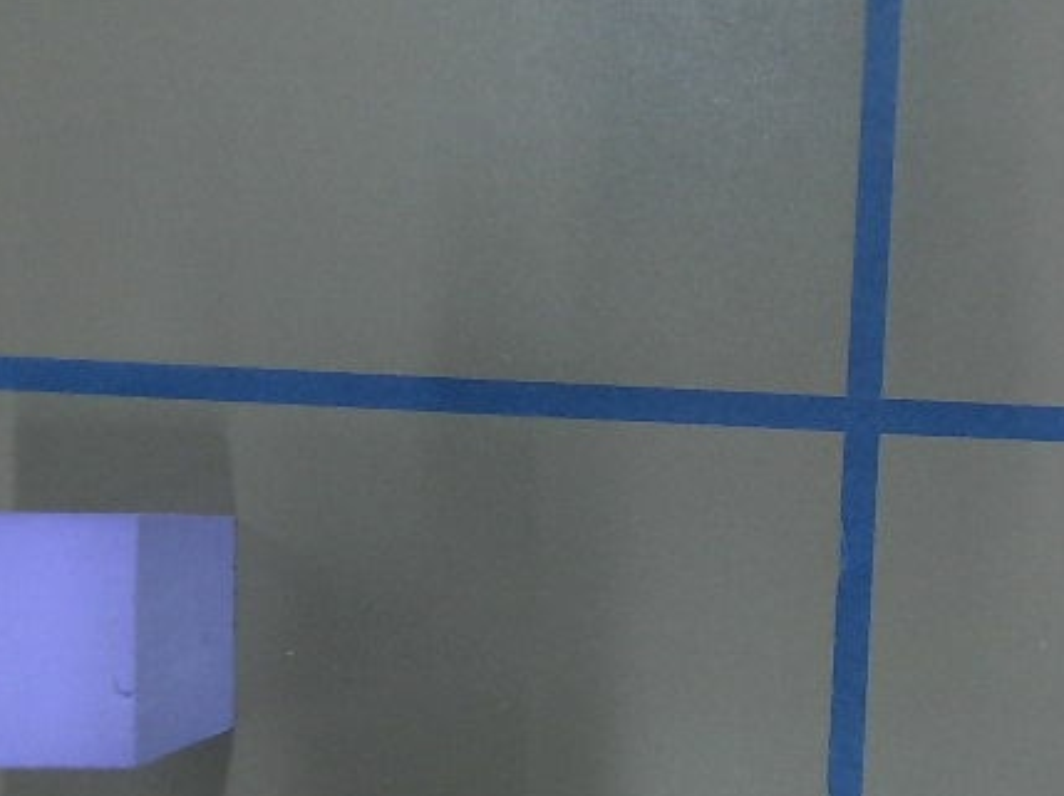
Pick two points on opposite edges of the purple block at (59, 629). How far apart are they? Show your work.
True size ≈ 6.1 cm
Endpoints: (59, 514), (59, 767)
Size in pixels = 767 − 514 = 253 px
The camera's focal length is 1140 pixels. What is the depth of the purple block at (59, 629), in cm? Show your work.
Distance = focal length × true size / size in pixels = 1140 × 6.1 / 253 = 27.5 cm
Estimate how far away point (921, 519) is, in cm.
33.5
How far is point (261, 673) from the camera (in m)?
0.337
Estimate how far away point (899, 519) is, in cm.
33.5
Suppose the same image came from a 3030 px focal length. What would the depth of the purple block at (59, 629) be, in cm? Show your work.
Distance = focal length × true size / size in pixels = 3030 × 6.1 / 253 = 73.1 cm
